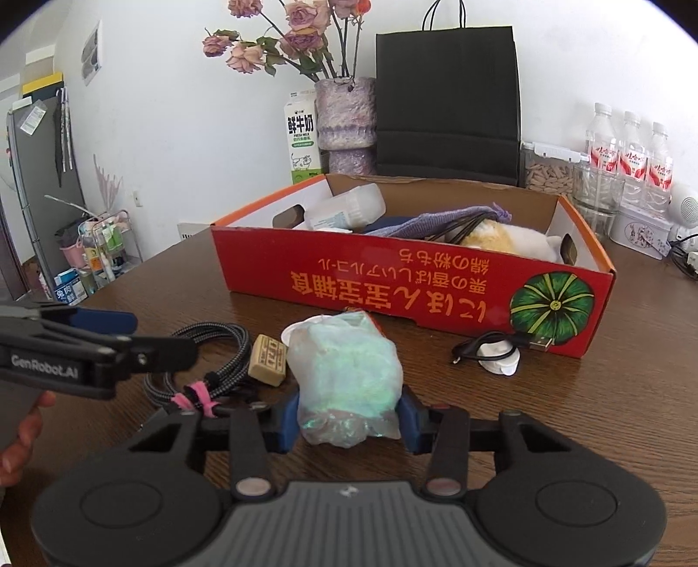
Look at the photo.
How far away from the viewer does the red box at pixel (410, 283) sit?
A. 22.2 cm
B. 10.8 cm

A

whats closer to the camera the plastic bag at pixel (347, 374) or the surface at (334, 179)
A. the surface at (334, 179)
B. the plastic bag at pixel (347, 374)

B

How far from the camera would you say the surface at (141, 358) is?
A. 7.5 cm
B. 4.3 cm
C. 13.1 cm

C

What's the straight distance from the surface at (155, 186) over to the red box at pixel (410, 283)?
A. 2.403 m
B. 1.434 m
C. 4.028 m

B

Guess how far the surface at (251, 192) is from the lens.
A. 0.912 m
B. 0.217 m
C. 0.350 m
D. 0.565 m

A

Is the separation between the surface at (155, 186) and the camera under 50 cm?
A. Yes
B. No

B

